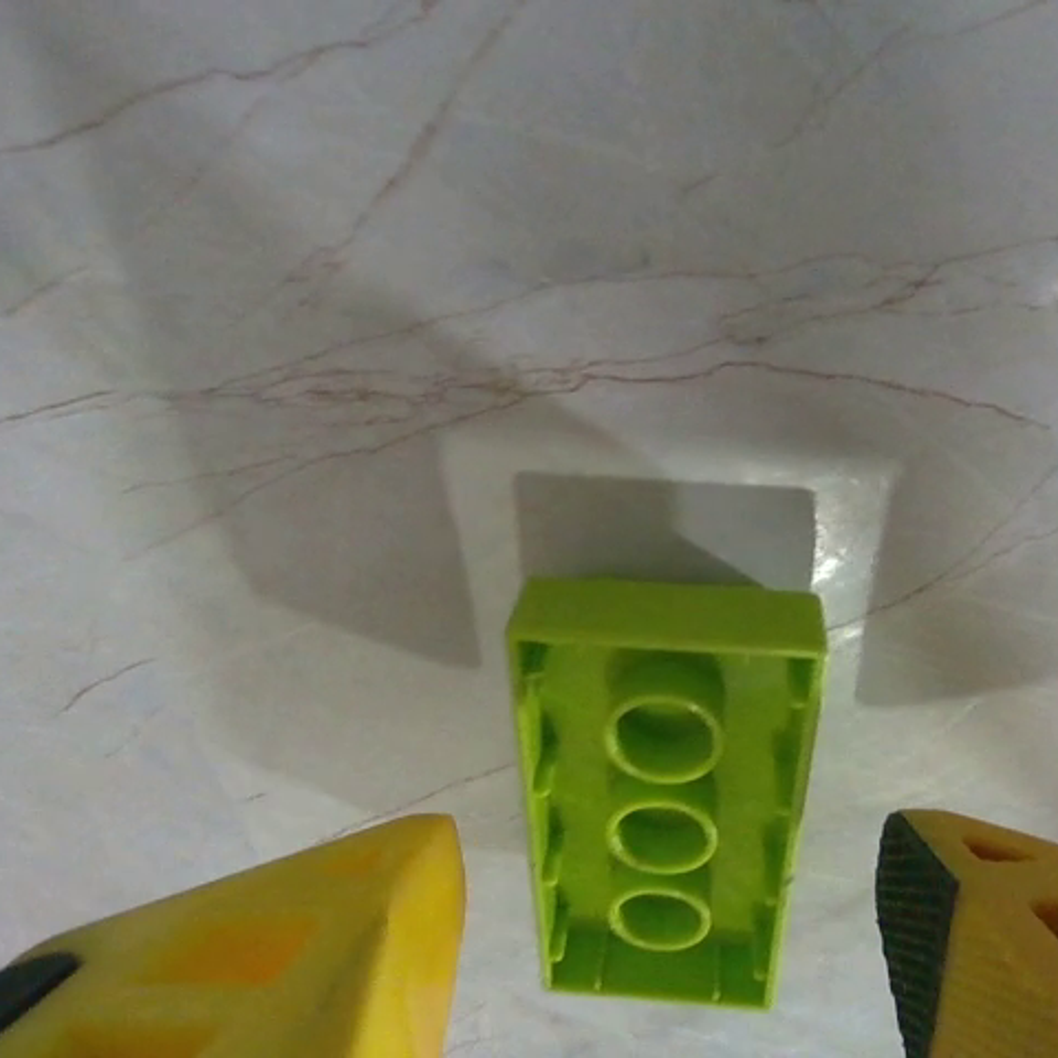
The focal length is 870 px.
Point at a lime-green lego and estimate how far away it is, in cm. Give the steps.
Location: (664, 695)
Endpoints: (526, 777), (803, 801)
Size in the image = sqrt((803 - 526)**2 + (801 - 777)**2) = 278 px
True size ~ 3.1 cm
Depth = focal length * true size / size in the image = 870 * 3.1 / 278 = 9.7 cm
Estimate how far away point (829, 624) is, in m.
0.099
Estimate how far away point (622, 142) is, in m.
0.074
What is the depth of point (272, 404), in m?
0.090
